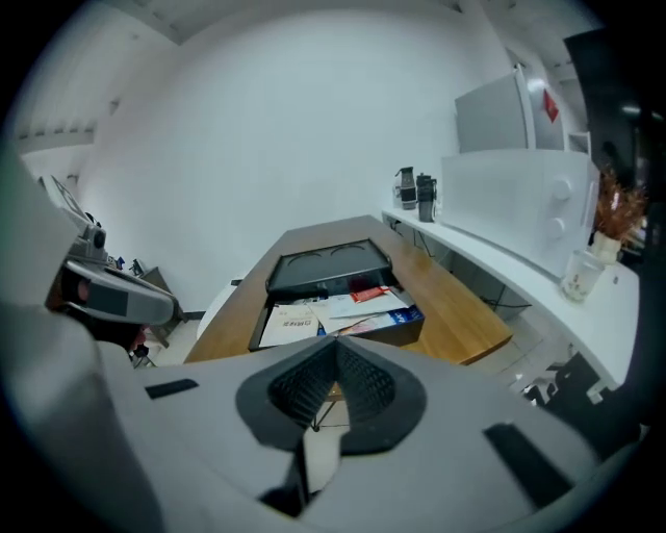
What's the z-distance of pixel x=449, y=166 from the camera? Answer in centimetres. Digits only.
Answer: 40.4
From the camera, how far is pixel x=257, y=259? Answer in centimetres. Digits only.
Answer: 113.1
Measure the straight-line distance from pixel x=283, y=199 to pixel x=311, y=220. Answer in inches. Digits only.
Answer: 9.0
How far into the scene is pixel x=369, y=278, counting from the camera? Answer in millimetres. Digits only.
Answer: 282
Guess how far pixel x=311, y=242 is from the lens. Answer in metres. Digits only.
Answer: 0.712
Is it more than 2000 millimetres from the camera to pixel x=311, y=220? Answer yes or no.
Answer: no
